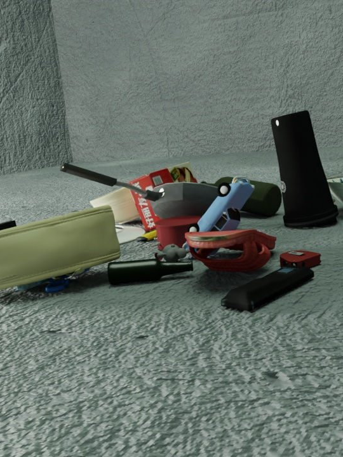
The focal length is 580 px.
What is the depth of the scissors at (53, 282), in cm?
90.2
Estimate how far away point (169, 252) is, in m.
0.895
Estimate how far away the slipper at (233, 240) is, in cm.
85.3
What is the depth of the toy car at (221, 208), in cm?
94.3
